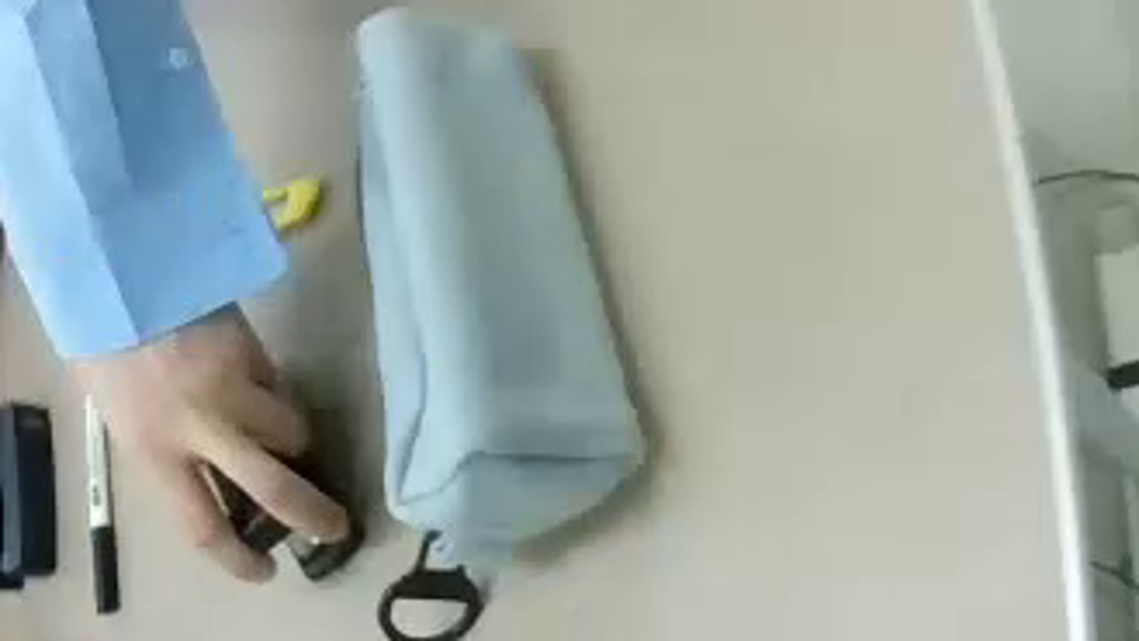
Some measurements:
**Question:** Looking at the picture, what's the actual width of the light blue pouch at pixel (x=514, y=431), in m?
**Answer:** 0.083 meters

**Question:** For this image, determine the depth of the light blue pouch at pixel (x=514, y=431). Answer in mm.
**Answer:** 401 millimeters

